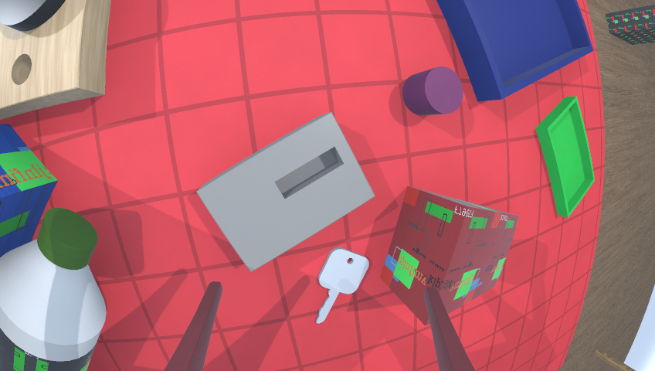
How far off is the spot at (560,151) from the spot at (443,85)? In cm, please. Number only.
15.9
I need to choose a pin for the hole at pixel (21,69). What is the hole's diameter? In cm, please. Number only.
1.6
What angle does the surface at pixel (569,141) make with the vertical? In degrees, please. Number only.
90
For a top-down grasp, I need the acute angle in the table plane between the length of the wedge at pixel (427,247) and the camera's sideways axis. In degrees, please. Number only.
15
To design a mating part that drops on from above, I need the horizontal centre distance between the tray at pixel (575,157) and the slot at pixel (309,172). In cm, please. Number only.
23.9
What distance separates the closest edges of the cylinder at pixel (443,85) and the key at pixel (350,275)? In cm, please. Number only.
9.1
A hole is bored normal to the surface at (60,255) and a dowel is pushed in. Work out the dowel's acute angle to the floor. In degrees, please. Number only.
69
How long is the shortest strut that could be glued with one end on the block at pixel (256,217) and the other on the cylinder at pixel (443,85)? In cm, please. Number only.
4.8
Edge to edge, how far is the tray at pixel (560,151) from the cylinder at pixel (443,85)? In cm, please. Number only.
10.3
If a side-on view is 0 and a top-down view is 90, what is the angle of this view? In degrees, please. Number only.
73
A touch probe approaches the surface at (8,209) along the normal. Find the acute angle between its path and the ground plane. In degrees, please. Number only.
0
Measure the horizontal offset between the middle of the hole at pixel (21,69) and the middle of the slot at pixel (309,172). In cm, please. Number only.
16.3
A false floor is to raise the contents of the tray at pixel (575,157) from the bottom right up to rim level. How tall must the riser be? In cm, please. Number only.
0.9
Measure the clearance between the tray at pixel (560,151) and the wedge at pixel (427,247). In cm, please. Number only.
4.9
